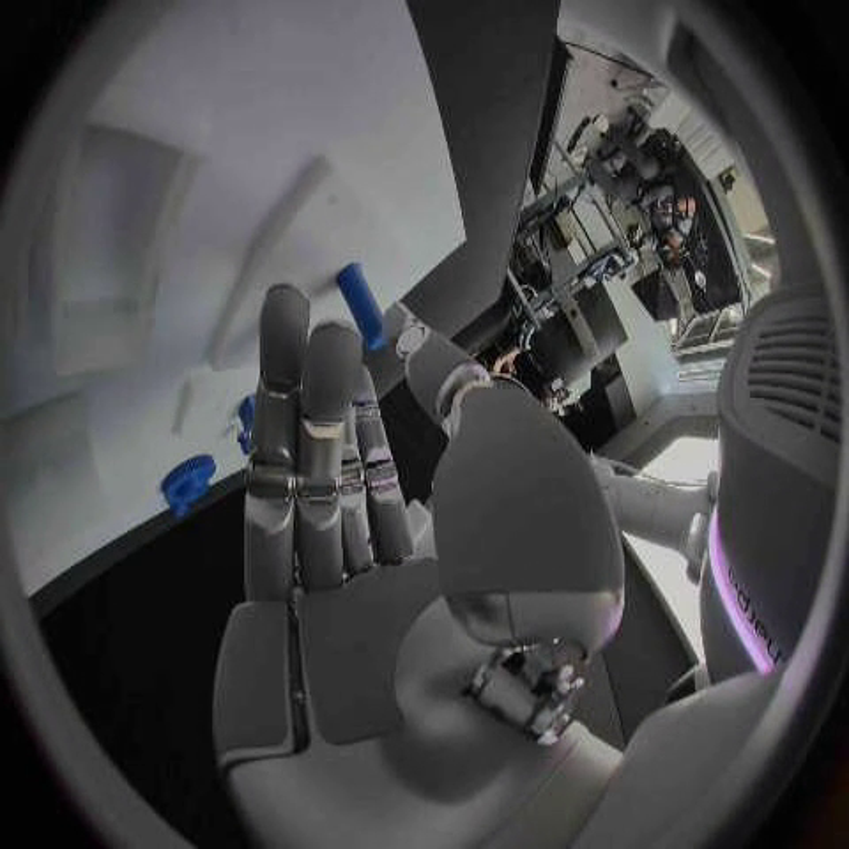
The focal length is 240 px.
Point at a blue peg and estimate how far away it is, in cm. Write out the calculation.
Position in the image: (361, 306)
Edges: (345, 268), (380, 347)
Size in the image = sqrt((380 - 345)**2 + (347 - 268)**2) = 86 px
Actual size ~ 4.5 cm
Distance from the camera = focal length * actual size / size in the image = 240 * 4.5 / 86 = 12.6 cm
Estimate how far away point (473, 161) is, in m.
0.114
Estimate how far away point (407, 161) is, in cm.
8.8
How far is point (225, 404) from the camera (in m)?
0.150
